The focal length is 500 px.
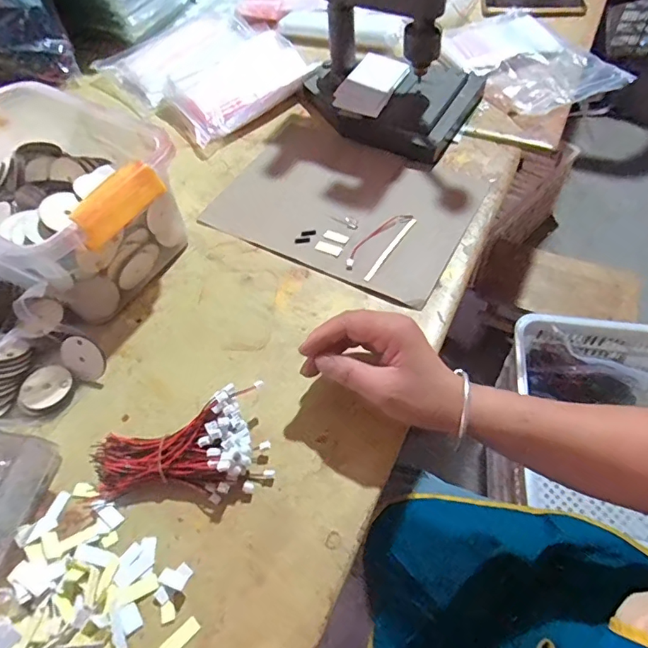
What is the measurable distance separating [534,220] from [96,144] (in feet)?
4.384

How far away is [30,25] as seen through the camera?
2.400ft

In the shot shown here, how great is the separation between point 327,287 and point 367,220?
0.102 meters

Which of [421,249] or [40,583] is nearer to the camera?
[40,583]

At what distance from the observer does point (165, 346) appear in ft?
1.582

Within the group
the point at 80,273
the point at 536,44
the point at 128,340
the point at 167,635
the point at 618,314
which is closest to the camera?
the point at 167,635

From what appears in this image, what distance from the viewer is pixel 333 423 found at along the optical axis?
425 millimetres

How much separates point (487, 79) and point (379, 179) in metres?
0.254

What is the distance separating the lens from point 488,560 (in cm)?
51.3

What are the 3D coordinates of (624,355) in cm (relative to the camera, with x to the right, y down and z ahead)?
(63.6, 6.6, 102.8)

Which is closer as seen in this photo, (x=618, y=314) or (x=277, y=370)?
(x=277, y=370)

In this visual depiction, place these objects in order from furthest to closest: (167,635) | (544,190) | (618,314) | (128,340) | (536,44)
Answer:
(544,190), (618,314), (536,44), (128,340), (167,635)

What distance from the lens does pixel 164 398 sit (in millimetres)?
453

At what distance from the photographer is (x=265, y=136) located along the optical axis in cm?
66.5

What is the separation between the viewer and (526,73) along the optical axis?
27.11 inches

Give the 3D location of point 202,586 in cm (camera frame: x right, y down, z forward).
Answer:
(-8.8, 19.0, 36.7)

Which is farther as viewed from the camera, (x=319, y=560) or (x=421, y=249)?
(x=421, y=249)

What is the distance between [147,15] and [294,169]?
1.414 ft

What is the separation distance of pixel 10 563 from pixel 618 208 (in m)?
1.729

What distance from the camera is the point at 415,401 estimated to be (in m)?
0.371

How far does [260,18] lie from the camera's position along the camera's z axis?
81.7cm

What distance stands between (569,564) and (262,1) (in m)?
0.933

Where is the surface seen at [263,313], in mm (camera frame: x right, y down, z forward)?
(-59, -11, 500)
